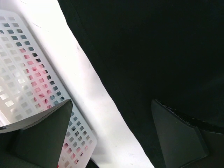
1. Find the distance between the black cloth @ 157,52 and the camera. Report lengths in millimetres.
122 millimetres
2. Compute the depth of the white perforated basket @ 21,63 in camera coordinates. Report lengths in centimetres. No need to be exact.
20 centimetres
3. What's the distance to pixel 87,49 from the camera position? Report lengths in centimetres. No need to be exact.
17 centimetres
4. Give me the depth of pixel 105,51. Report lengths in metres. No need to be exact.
0.15 metres
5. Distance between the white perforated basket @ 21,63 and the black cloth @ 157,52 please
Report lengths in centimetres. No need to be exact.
19 centimetres
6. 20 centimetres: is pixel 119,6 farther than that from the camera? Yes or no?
No
